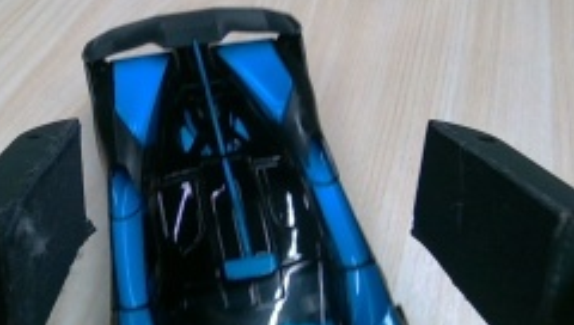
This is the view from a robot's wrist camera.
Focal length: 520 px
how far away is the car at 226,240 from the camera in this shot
Around 12.3 cm
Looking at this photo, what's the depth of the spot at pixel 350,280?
Around 12.7 cm
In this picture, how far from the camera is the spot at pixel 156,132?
Around 14.0 cm
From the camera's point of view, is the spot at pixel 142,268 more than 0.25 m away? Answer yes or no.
No
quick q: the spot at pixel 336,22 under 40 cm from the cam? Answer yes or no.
Yes
